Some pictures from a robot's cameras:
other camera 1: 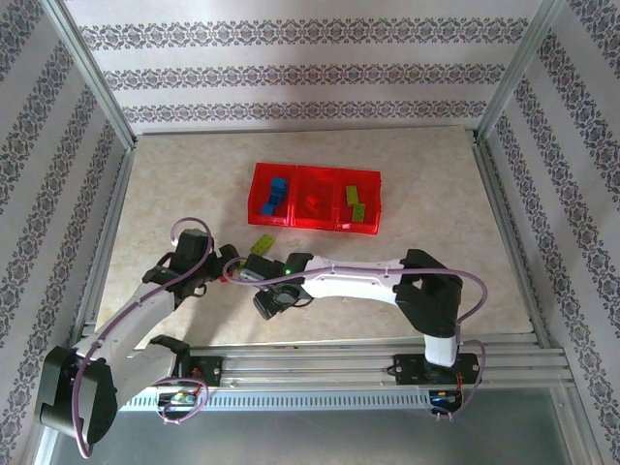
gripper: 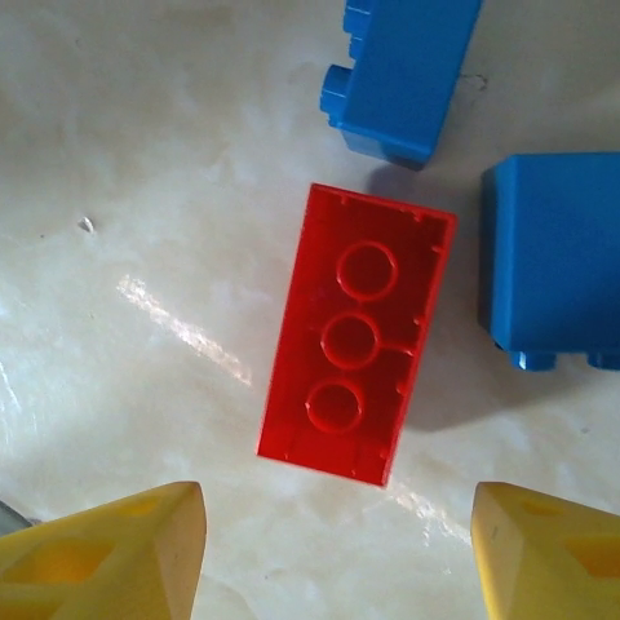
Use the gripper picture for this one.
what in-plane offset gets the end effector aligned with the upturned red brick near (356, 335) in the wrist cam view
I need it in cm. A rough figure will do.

right by 0 centimeters / up by 2 centimeters

